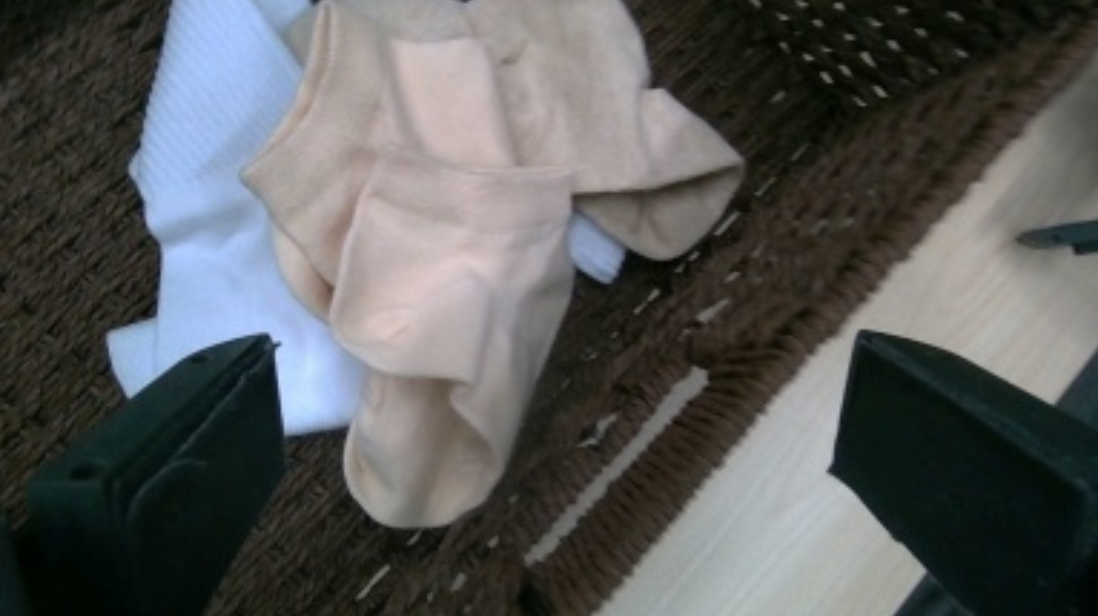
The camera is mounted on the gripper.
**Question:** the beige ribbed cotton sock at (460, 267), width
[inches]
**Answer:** 2.7

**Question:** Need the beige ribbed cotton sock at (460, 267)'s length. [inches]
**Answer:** 4.5

